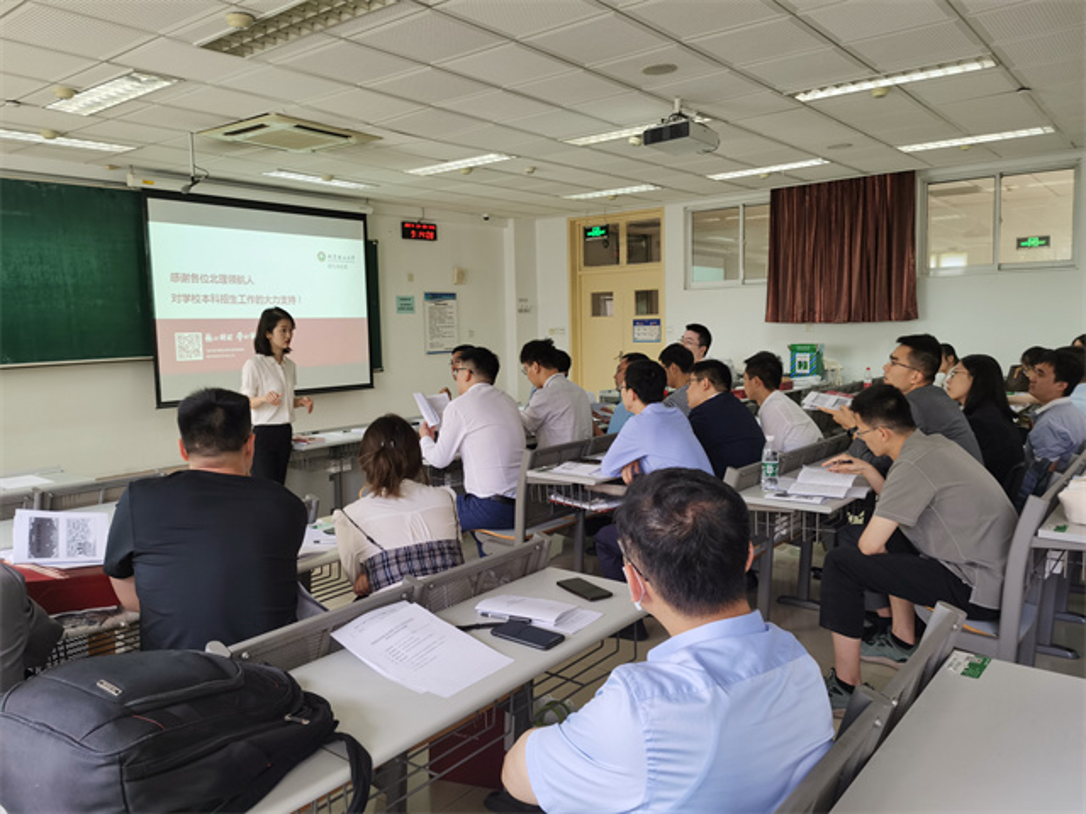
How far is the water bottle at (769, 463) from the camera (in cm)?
346.2
